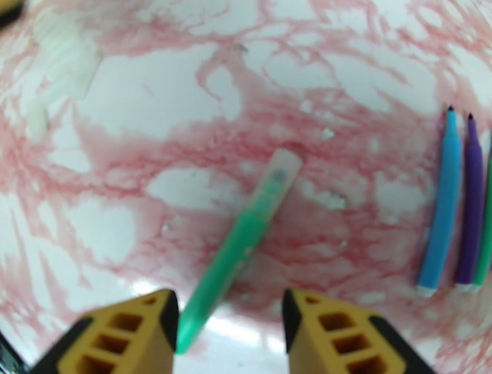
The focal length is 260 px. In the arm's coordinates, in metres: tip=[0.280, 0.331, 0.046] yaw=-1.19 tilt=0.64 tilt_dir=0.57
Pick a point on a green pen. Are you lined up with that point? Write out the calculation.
Green pen: pixel (236, 258)
Where the gripper would land if lowered straight down: (247, 280)
Offset right in the picture ≈ -0.004 m
Offset up in the picture ≈ 0.014 m
Picture right, in the arm's axes = (cos(yaw), sin(yaw)) = (cos(-1.19), sin(-1.19)) = (0.372, -0.928)
Picture up, in the arm's axes = (-sin(yaw), cos(yaw)) = (0.928, 0.372)
Move = offset right × picture right + offset up × picture up = -0.004 × (0.372, -0.928) + 0.014 × (0.928, 0.372) = (0.012, 0.009) m
New position = tip + move = (0.280, 0.331) + (0.012, 0.009) = (0.292, 0.340) m
Distance to move = √(0.012² + 0.009²) = 0.015 m
Lined up (within 0.02 m)? 0.015 < 0.02, so yes
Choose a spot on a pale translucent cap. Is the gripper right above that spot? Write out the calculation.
Pale translucent cap: pixel (279, 175)
Where the gripper would land if lowered straight down: (247, 280)
Offset right in the picture ≈ 0.018 m
Offset up in the picture ≈ 0.056 m
Picture right, in the arm's axes = (cos(yaw), sin(yaw)) = (cos(-1.19), sin(-1.19)) = (0.372, -0.928)
Picture up, in the arm's axes = (-sin(yaw), cos(yaw)) = (0.928, 0.372)
Move = offset right × picture right + offset up × picture up = 0.018 × (0.372, -0.928) + 0.056 × (0.928, 0.372) = (0.059, 0.004) m
New position = tip + move = (0.280, 0.331) + (0.059, 0.004) = (0.339, 0.335) m
Distance to move = √(0.059² + 0.004²) = 0.059 m
Lined up (within 0.02 m)? 0.059 ≥ 0.02, so no
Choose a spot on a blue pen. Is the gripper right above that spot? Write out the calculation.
Blue pen: pixel (442, 203)
Where the gripper would land if lowered straight down: (247, 280)
Offset right in the picture ≈ 0.120 m
Offset up in the picture ≈ 0.035 m
Picture right, in the arm's axes = (cos(yaw), sin(yaw)) = (cos(-1.19), sin(-1.19)) = (0.372, -0.928)
Picture up, in the arm's axes = (-sin(yaw), cos(yaw)) = (0.928, 0.372)
Move = offset right × picture right + offset up × picture up = 0.120 × (0.372, -0.928) + 0.035 × (0.928, 0.372) = (0.077, -0.098) m
New position = tip + move = (0.280, 0.331) + (0.077, -0.098) = (0.357, 0.233) m
Distance to move = √(0.077² + (-0.098)²) = 0.125 m
Lined up (within 0.02 m)? 0.125 ≥ 0.02, so no
